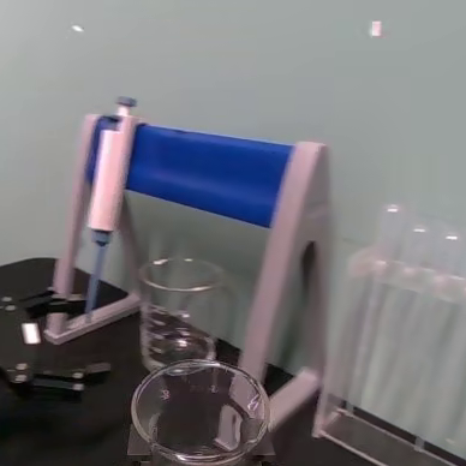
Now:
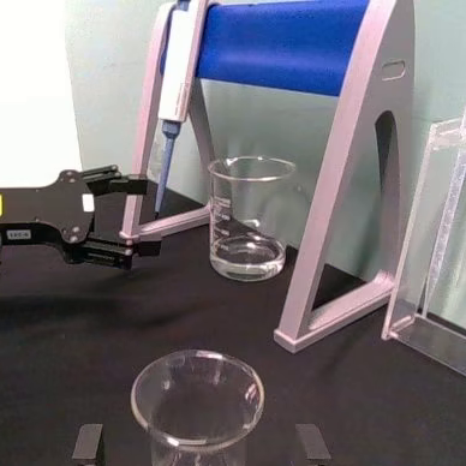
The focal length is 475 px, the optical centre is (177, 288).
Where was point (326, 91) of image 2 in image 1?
[256, 221]
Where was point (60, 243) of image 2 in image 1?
[4, 380]
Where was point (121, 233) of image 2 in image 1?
[47, 332]
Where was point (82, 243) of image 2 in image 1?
[30, 381]
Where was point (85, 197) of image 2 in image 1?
[27, 327]
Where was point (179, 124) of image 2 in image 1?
[110, 232]
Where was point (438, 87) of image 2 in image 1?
[346, 211]
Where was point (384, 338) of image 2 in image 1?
[317, 436]
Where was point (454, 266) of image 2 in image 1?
[369, 364]
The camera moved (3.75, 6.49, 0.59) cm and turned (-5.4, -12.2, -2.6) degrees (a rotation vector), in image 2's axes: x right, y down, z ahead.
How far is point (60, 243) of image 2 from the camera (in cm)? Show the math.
Same point in image 1: (4, 380)
Lens distortion: small
Corrected for the turn = (4, 380) rotated by (5.4, 12.2, 2.6) degrees = (111, 325)
Disparity in y = 325 - 243 = 82 px
Pixels from centre = 325 - 288 = 37 px
Depth = (focal length × move down - pixels from centre × move ahead) / disparity = (475 × 6.49 - 37 × 0.59) / 82 = (3082.75 - 21.83) / 82 = 3060.92 / 82 = 37.3 cm
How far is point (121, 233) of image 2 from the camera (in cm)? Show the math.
Same point in image 1: (47, 332)
Lens distortion: small
Corrected for the turn = (47, 332) rotated by (5.4, 12.2, 2.6) degrees = (151, 283)
Disparity in y = 283 - 233 = 50 px
Pixels from centre = 283 - 288 = -5 px
Depth = (focal length × move down - pixels from centre × move ahead) / disparity = (475 × 6.49 - (-5) × 0.59) / 50 = (3082.75 - (-2.95)) / 50 = 3085.7 / 50 = 61.7 cm
